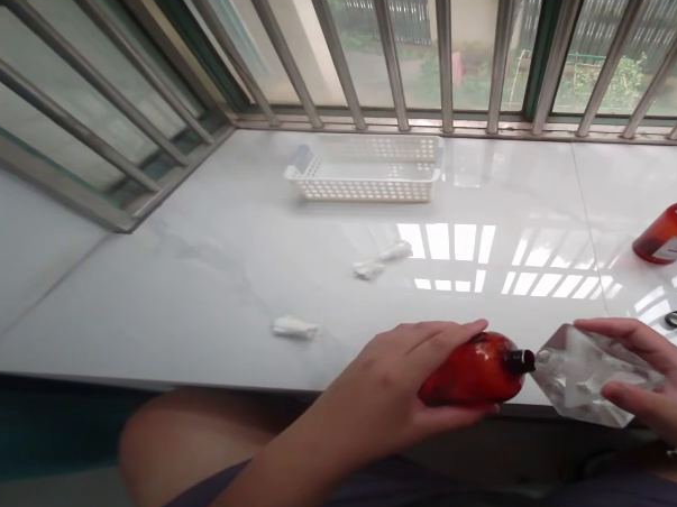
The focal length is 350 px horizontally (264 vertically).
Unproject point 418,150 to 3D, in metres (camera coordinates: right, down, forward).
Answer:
(0.154, -0.268, 0.657)

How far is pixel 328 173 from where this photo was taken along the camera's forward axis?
761 millimetres

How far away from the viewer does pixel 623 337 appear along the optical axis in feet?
0.79

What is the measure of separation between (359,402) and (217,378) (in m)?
0.34

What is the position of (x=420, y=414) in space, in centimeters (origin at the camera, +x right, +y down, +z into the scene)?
(6.3, 16.2, 26.8)

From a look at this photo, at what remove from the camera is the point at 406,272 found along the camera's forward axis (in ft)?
5.19

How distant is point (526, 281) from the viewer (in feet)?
6.03

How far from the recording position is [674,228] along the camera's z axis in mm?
348

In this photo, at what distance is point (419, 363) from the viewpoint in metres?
0.27

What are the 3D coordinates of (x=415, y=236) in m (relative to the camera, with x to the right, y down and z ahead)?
(0.294, -0.086, 1.314)

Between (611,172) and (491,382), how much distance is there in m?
0.76

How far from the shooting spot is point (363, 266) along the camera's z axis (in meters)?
0.55

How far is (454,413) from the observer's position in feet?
0.88

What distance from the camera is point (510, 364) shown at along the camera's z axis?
253 millimetres

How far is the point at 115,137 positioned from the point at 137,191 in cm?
101.5
